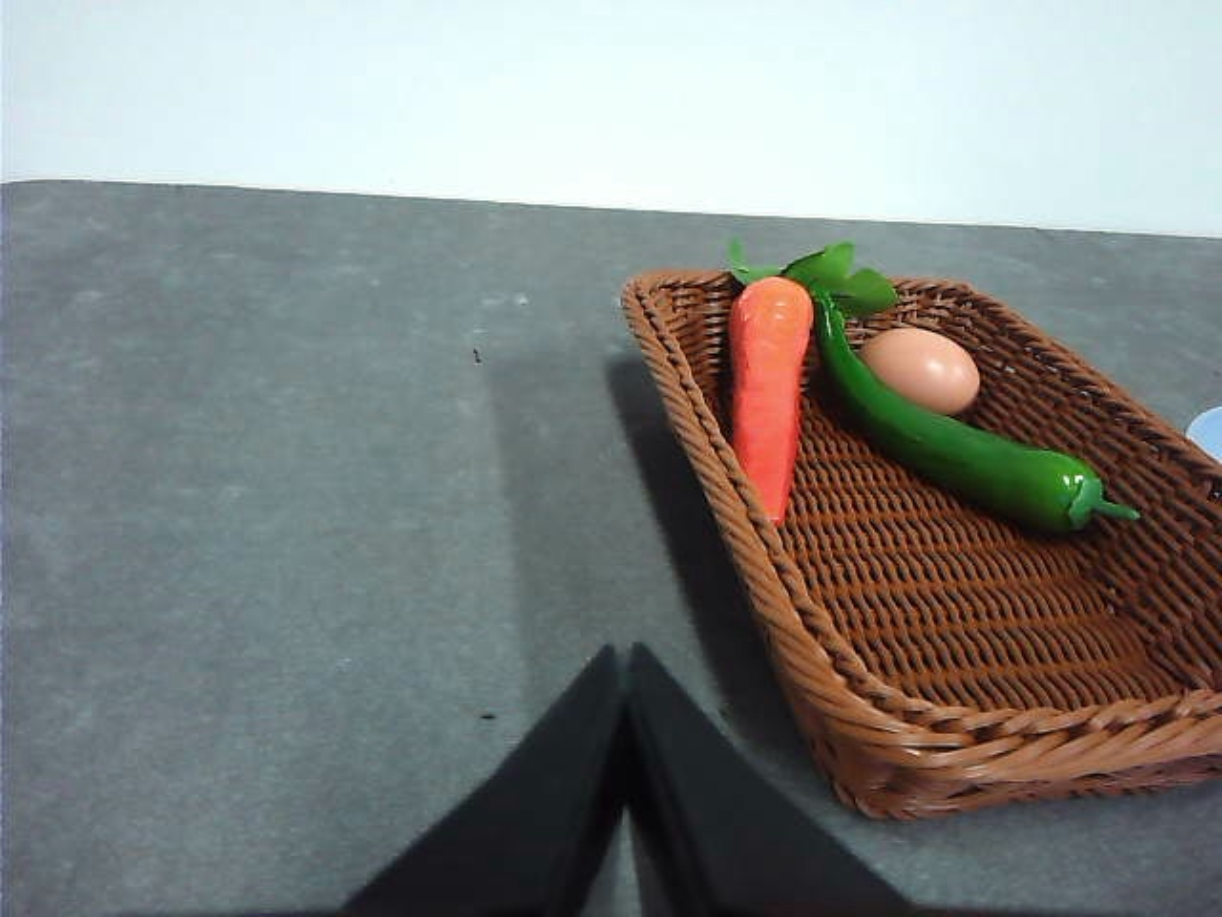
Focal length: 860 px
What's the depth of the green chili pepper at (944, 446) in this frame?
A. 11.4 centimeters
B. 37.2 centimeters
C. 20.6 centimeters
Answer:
B
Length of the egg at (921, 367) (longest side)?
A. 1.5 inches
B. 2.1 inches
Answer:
B
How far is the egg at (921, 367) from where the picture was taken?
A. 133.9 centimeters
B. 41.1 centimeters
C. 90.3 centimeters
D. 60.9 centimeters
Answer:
B
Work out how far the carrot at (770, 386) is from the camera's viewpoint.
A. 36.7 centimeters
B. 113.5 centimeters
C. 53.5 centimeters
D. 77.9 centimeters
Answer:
A
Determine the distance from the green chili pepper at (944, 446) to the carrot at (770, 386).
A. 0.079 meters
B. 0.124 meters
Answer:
A
